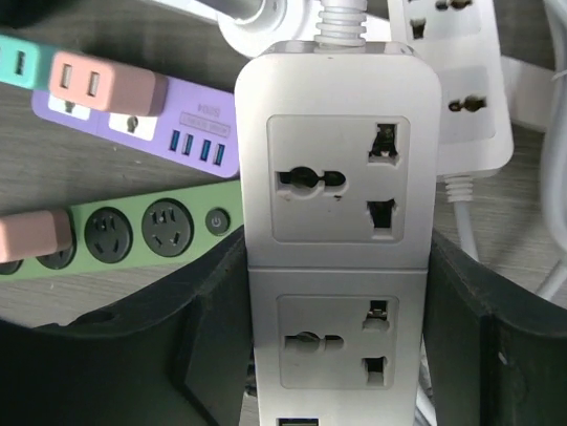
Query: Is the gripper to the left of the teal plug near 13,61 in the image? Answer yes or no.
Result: no
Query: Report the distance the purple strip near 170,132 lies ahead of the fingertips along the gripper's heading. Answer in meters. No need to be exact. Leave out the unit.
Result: 0.11
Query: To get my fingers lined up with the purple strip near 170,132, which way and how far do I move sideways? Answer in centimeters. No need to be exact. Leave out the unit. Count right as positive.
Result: -10
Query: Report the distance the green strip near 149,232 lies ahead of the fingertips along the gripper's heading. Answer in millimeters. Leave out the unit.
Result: 73
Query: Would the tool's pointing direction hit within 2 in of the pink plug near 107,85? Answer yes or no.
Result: no
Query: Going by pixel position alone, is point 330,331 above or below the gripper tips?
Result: below
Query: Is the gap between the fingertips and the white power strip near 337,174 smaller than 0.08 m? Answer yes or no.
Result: yes
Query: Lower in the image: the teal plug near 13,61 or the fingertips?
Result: the fingertips
